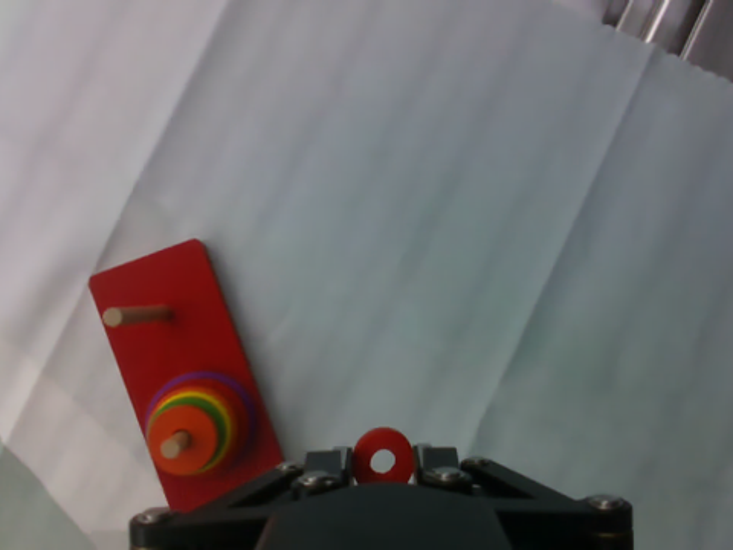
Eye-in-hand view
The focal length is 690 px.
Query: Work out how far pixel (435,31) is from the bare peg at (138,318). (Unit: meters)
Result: 0.22
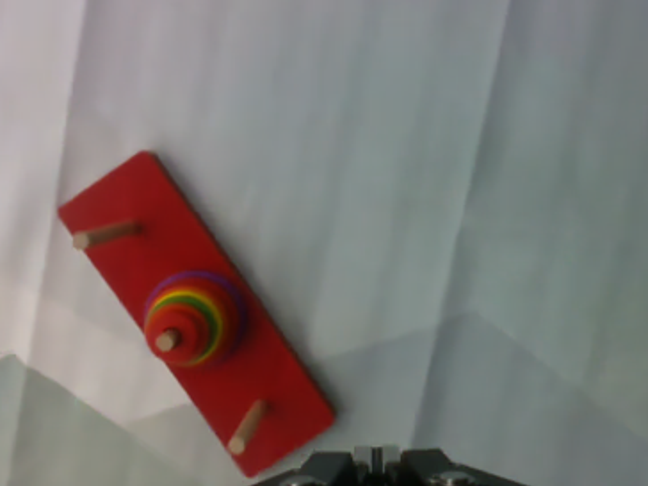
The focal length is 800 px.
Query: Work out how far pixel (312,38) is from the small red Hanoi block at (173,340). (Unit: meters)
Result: 0.17
